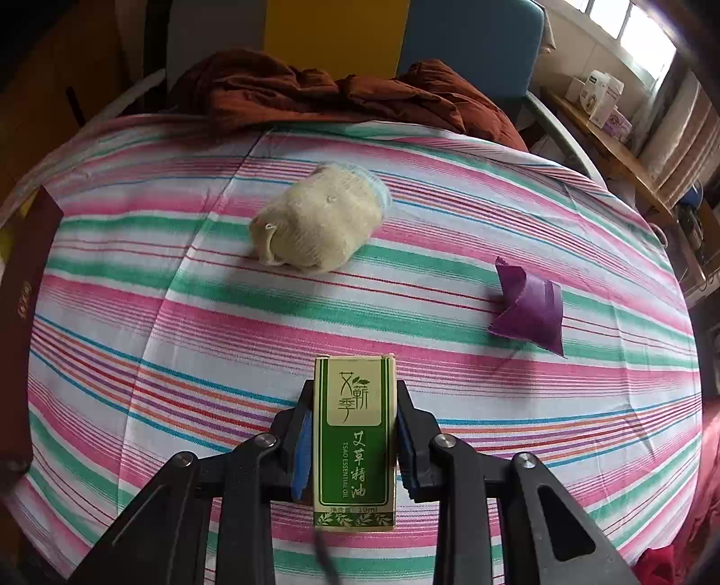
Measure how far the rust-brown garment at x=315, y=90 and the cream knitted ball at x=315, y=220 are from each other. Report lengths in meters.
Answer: Roughly 0.184 m.
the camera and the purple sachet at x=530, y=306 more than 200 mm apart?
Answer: No.
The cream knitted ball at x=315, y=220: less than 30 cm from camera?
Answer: Yes.
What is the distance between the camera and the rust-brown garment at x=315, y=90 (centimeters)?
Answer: Roughly 19.8 cm.
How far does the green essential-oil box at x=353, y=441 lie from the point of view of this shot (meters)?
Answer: Roughly 0.093 m.
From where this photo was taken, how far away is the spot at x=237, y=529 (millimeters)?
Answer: Roughly 44 mm.
